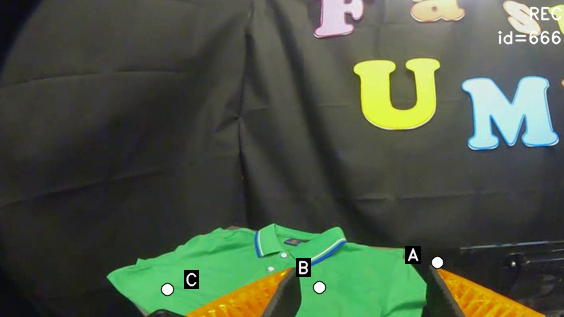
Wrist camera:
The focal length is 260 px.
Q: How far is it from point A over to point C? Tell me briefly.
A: 92.0 cm
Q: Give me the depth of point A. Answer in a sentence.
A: That's 78.4 cm.
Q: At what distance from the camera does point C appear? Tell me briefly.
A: Roughly 28.4 cm.
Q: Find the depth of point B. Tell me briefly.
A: About 28.4 cm from the camera.
